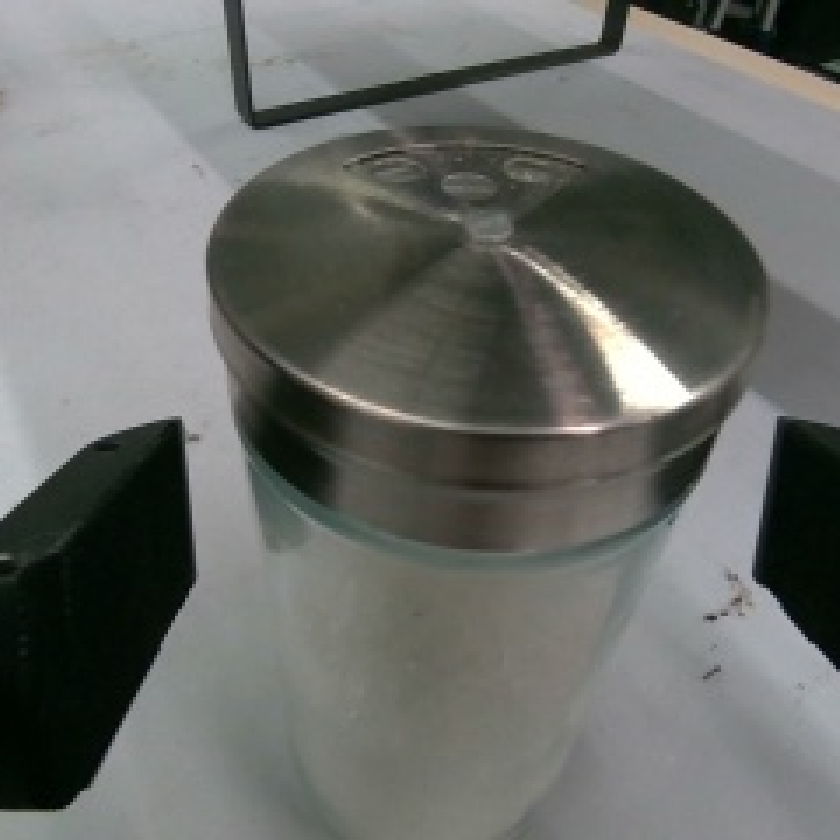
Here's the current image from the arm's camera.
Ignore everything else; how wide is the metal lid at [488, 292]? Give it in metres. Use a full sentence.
A grasp on the metal lid at [488, 292] requires a jaw opening of about 0.043 m.
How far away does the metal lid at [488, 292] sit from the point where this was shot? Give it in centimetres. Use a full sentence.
The metal lid at [488, 292] is at a depth of 6.2 cm.
